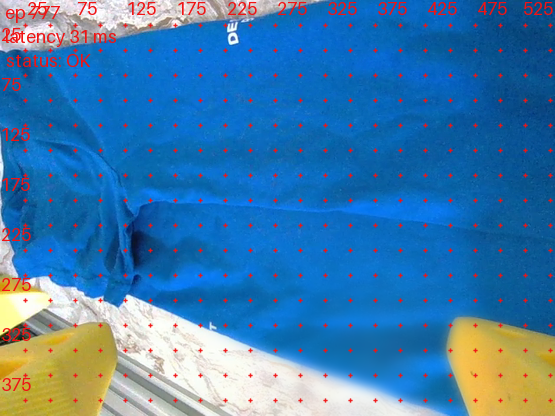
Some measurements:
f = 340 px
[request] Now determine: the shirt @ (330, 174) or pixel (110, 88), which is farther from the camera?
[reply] Pixel (110, 88).
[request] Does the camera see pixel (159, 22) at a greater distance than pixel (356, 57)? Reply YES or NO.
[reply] YES.
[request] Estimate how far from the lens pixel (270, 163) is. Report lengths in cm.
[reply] 21.3 centimeters.
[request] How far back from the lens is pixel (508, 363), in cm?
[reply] 7.1 centimeters.
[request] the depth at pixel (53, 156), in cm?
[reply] 32.0 centimeters.
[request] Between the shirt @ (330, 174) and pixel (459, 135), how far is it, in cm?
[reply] 6.8 centimeters.
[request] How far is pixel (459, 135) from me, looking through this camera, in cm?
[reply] 16.0 centimeters.
